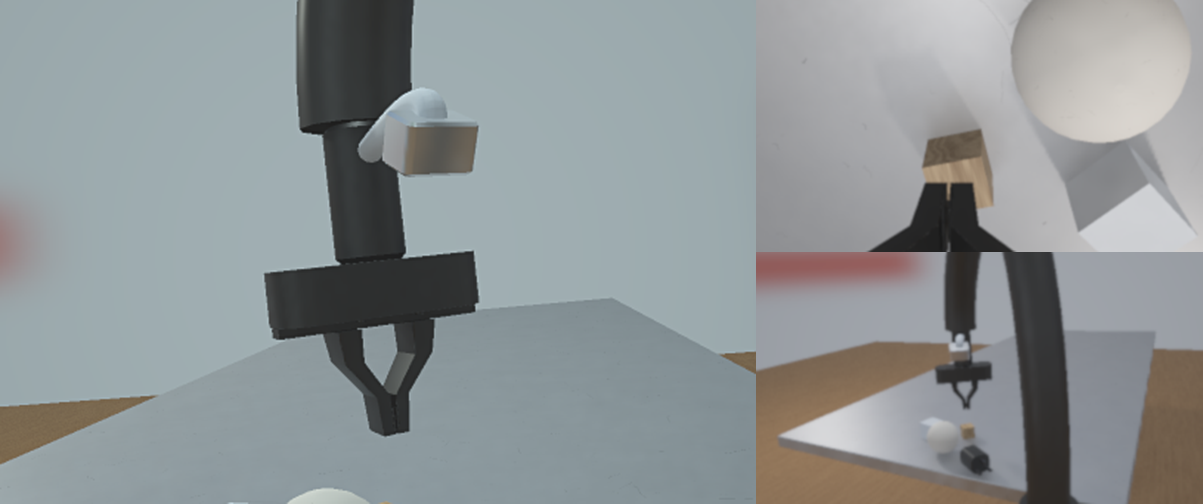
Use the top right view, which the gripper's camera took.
Along the camera's viewing axis, the block at (1128, 213) is 21.2 cm out.
In camera coordinates, point (830, 104) has a depth of 23.1 cm.
The z-distance from the camera to the cube at (961, 164) is 21.4 cm.
The ball at (1101, 53) has a depth from the camera of 15.2 cm.
From where the picture was taken, point (1113, 245) is about 22.0 cm away.
The depth of point (767, 97) is 23.0 cm.
